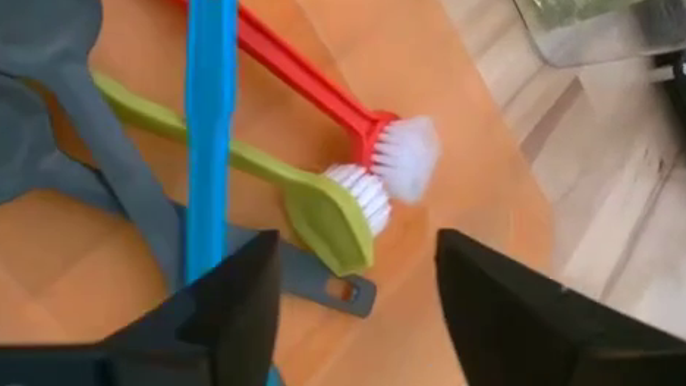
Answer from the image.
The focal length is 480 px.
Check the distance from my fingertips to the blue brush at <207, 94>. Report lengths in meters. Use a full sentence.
Measured from the fingertips, the blue brush at <207, 94> is 0.088 m away.
